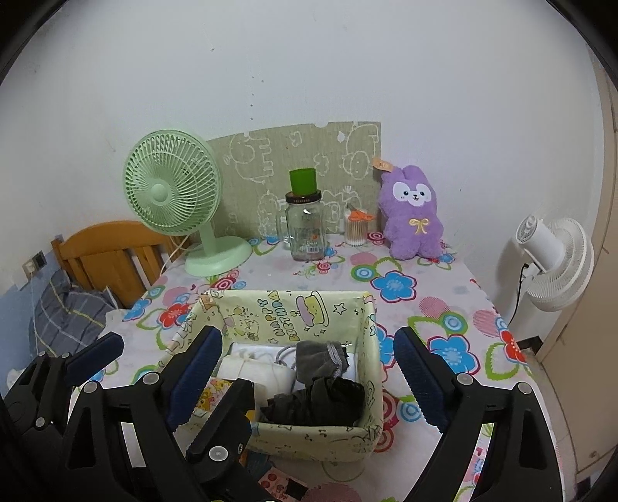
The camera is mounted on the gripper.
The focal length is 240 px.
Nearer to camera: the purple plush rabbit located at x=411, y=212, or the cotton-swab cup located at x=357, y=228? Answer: purple plush rabbit
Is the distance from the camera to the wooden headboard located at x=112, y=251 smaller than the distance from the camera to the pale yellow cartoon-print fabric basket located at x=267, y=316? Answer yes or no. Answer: no
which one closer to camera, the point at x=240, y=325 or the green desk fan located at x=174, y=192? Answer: point at x=240, y=325
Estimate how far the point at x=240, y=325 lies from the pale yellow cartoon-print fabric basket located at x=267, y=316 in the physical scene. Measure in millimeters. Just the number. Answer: 45
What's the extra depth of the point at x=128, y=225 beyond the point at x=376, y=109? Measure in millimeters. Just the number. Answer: 167
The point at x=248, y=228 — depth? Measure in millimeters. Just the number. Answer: 640
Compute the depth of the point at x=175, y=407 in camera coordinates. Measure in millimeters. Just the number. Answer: 63
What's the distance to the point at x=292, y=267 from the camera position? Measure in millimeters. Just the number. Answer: 496
